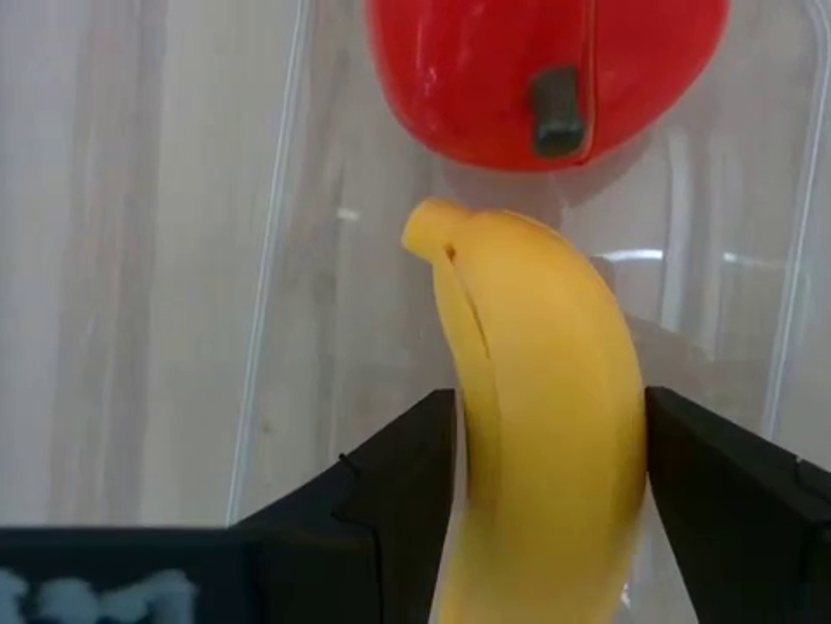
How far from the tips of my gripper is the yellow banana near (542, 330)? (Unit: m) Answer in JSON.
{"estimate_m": 0.023}
